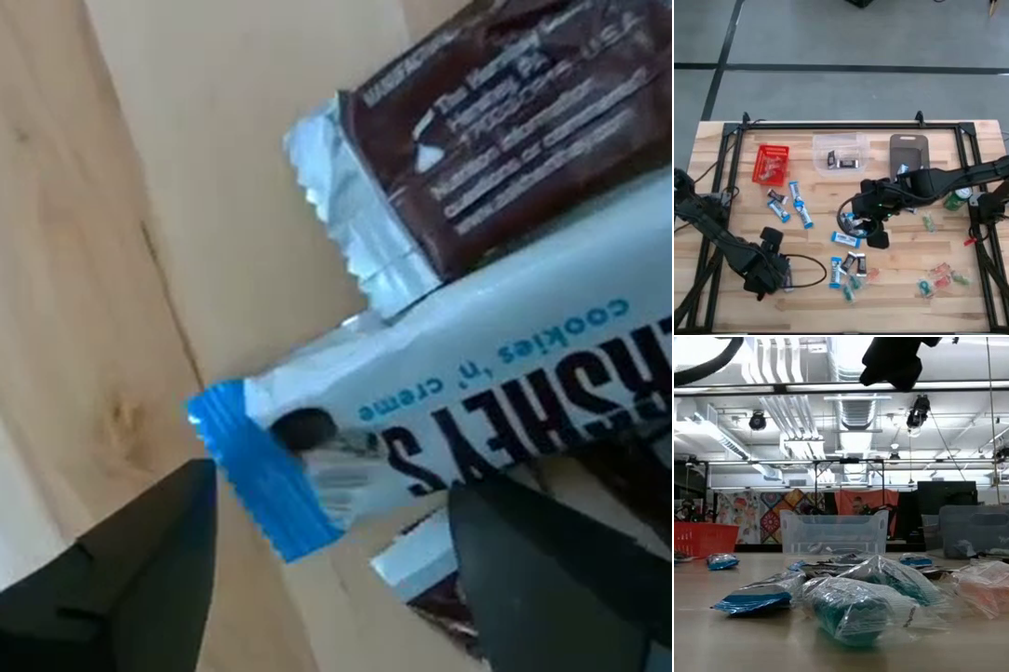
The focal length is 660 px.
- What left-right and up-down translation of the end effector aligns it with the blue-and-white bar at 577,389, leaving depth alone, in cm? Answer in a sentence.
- Before approaching the blue-and-white bar at 577,389, the arm must first move 2.9 cm right and 2.4 cm up.
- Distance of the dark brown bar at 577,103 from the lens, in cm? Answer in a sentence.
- In camera coordinates, the dark brown bar at 577,103 has a depth of 8.1 cm.
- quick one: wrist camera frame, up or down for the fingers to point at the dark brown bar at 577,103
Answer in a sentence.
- In the wrist camera image, pointing straight at the dark brown bar at 577,103 requires the gripper to move up.
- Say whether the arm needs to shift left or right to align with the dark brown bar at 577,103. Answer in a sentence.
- Relative to my fingers, the dark brown bar at 577,103 is on my right.
